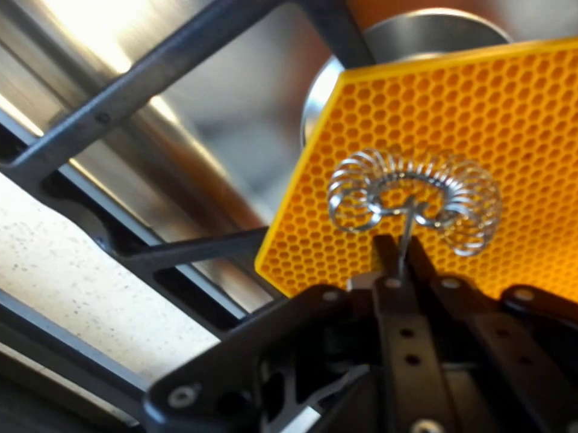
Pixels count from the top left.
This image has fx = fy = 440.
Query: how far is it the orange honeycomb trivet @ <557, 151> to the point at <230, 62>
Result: The Euclidean distance from the orange honeycomb trivet @ <557, 151> to the point at <230, 62> measures 0.153 m.
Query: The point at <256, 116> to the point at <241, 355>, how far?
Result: Taking depth into account, the point at <256, 116> and the point at <241, 355> are 0.166 m apart.
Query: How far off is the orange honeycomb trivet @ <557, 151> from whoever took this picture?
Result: The camera sees the orange honeycomb trivet @ <557, 151> at a depth of 0.166 m.
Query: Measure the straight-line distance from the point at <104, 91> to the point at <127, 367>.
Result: The 3D distance between the point at <104, 91> and the point at <127, 367> comes to 0.243 m.
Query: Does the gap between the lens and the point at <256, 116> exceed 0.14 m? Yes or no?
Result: Yes
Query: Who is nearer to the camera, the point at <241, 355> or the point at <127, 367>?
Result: Looking at the point at <241, 355> and the point at <127, 367>, what sits nearer the lens is the point at <241, 355>.
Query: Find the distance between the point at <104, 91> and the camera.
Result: From the lens, the point at <104, 91> is about 0.163 m away.
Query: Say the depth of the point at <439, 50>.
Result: The point at <439, 50> lies at roughly 0.214 m from the camera.
